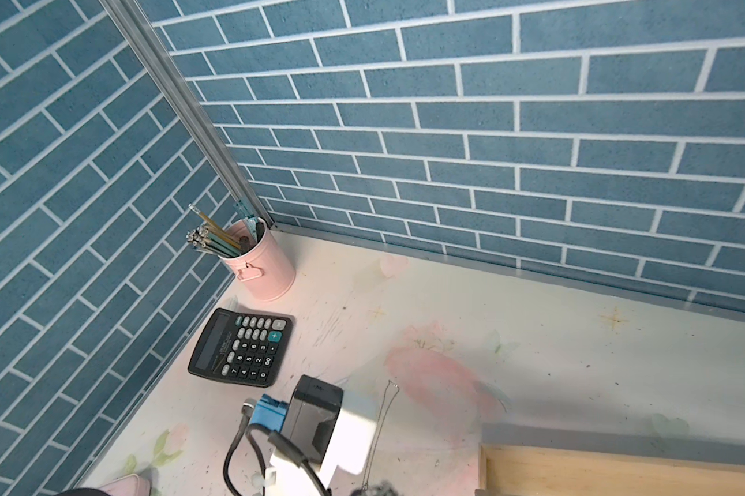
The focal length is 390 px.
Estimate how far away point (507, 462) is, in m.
0.45
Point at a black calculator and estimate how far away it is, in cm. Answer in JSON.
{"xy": [244, 340], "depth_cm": 65.4}
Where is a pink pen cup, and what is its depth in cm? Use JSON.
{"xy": [263, 271], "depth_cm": 66.9}
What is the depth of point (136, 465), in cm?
60.4
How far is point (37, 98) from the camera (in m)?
0.52
